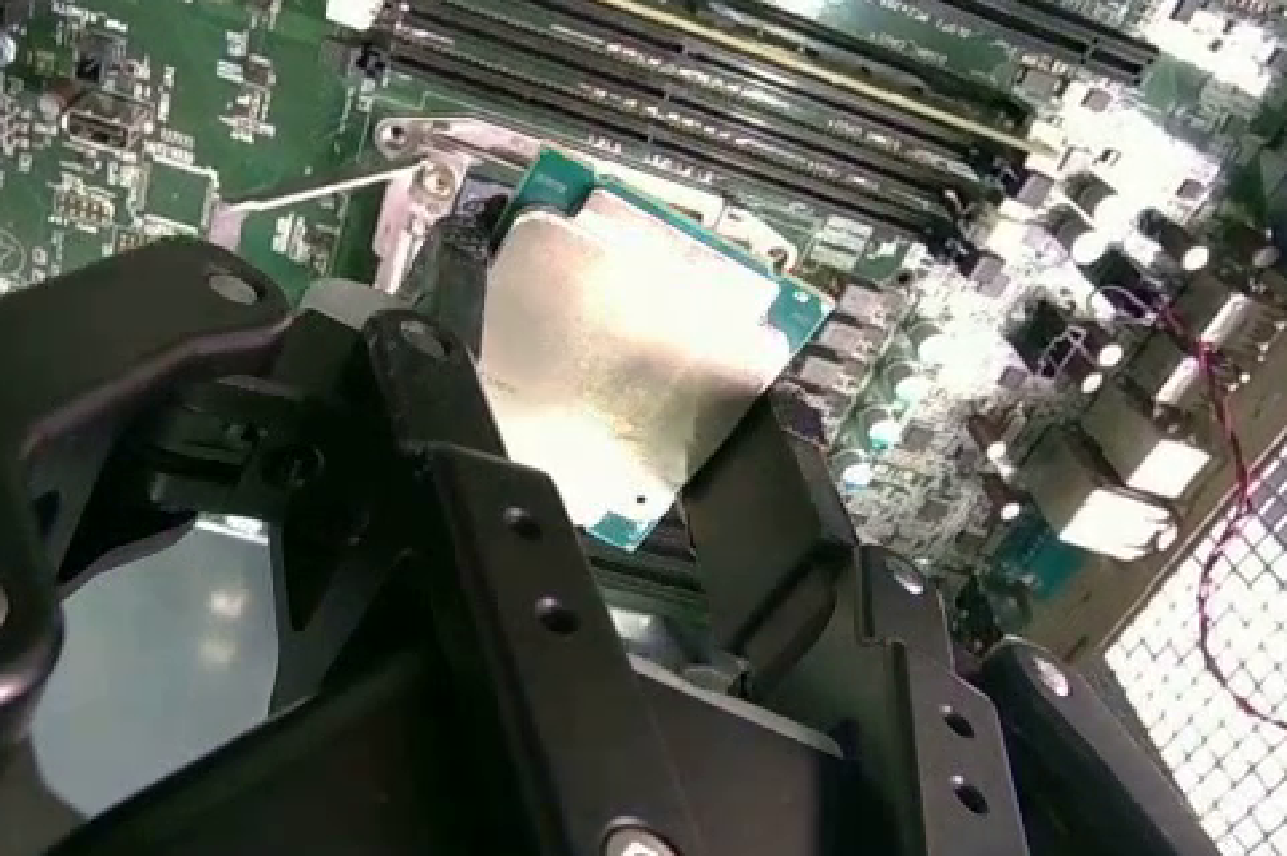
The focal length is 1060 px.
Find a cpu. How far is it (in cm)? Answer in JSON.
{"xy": [635, 378], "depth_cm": 15.2}
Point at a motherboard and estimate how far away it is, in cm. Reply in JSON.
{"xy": [116, 44], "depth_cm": 22.8}
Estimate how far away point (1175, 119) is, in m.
0.236
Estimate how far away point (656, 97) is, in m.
0.231
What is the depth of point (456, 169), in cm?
23.7
